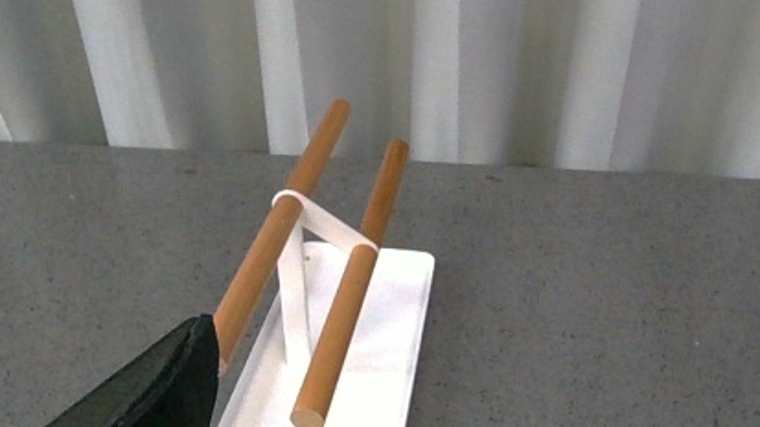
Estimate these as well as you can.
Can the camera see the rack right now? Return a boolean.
True
